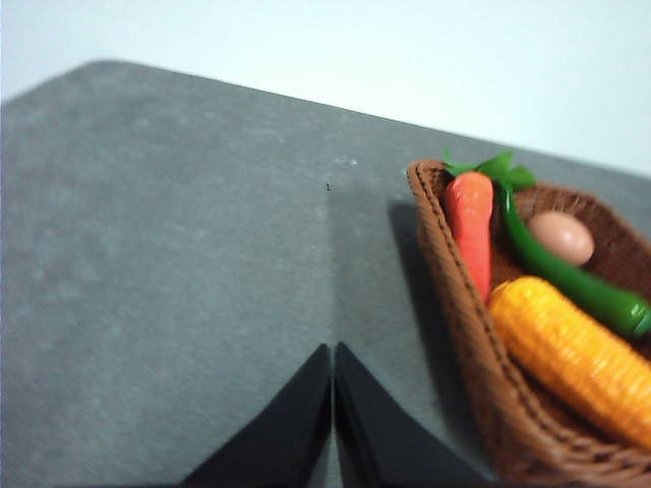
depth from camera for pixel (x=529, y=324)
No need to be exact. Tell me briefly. I'd say 11 inches.
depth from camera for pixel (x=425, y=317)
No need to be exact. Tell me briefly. I'd say 14 inches.
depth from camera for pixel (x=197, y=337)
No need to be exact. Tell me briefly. I'd say 11 inches.
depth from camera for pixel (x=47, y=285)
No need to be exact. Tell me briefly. I'd say 11 inches.
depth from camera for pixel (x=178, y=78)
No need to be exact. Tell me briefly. I'd say 27 inches.
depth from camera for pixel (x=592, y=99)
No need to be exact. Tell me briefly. I'd say 28 inches.
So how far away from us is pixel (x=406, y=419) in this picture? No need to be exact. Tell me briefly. 3 inches or so.
